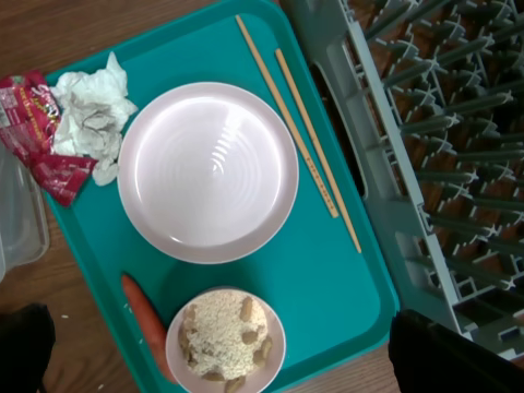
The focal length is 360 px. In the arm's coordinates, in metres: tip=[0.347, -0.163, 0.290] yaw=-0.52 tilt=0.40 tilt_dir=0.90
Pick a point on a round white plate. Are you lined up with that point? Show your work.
Round white plate: pixel (207, 178)
Spot straight below the gripper: (203, 212)
Offset right in the picture ≈ 0.004 m
Offset up in the picture ≈ 0.037 m
Picture right, in the arm's axes = (cos(yaw), sin(yaw)) = (cos(-0.52), sin(-0.52)) = (0.868, -0.497)
Picture up, in the arm's axes = (-sin(yaw), cos(yaw)) = (0.497, 0.868)
Move = offset right × picture right + offset up × picture up = 0.004 × (0.868, -0.497) + 0.037 × (0.497, 0.868) = (0.022, 0.030) m
New position = tip + move = (0.347, -0.163) + (0.022, 0.030) = (0.369, -0.133) m
Length of the move = √(0.022² + 0.030²) = 0.037 m
Lined up (within 0.02 m)? 0.037 ≥ 0.02, so no
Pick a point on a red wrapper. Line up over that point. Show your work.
Red wrapper: pixel (19, 96)
Spot straight below the gripper: (203, 212)
Offset right in the picture ≈ -0.178 m
Offset up in the picture ≈ 0.114 m
Picture right, in the arm's axes = (cos(yaw), sin(yaw)) = (cos(-0.52), sin(-0.52)) = (0.868, -0.497)
Picture up, in the arm's axes = (-sin(yaw), cos(yaw)) = (0.497, 0.868)
Move = offset right × picture right + offset up × picture up = -0.178 × (0.868, -0.497) + 0.114 × (0.497, 0.868) = (-0.098, 0.187) m
New position = tip + move = (0.347, -0.163) + (-0.098, 0.187) = (0.249, 0.024) m
Length of the move = √((-0.098)² + 0.187²) = 0.211 m
Lined up to begin with (within 0.02 m)? 0.211 ≥ 0.02, so no
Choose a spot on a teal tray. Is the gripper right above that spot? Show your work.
Teal tray: pixel (322, 283)
Spot straight below the gripper: (203, 212)
Offset right in the picture ≈ 0.135 m
Offset up in the picture ≈ -0.079 m
Picture right, in the arm's axes = (cos(yaw), sin(yaw)) = (cos(-0.52), sin(-0.52)) = (0.868, -0.497)
Picture up, in the arm's axes = (-sin(yaw), cos(yaw)) = (0.497, 0.868)
Move = offset right × picture right + offset up × picture up = 0.135 × (0.868, -0.497) + (-0.079) × (0.497, 0.868) = (0.078, -0.136) m
New position = tip + move = (0.347, -0.163) + (0.078, -0.136) = (0.425, -0.299) m
Length of the move = √(0.078² + (-0.136)²) = 0.157 m
Lined up (within 0.02 m)? 0.157 ≥ 0.02, so no
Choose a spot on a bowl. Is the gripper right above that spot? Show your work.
Bowl: pixel (261, 377)
Spot straight below the gripper: (203, 212)
Offset right in the picture ≈ 0.062 m
Offset up in the picture ≈ -0.169 m
Picture right, in the arm's axes = (cos(yaw), sin(yaw)) = (cos(-0.52), sin(-0.52)) = (0.868, -0.497)
Picture up, in the arm's axes = (-sin(yaw), cos(yaw)) = (0.497, 0.868)
Move = offset right × picture right + offset up × picture up = 0.062 × (0.868, -0.497) + (-0.169) × (0.497, 0.868) = (-0.030, -0.178) m
New position = tip + move = (0.347, -0.163) + (-0.030, -0.178) = (0.317, -0.341) m
Length of the move = √((-0.030)² + (-0.178)²) = 0.181 m
Lined up (within 0.02 m)? 0.181 ≥ 0.02, so no
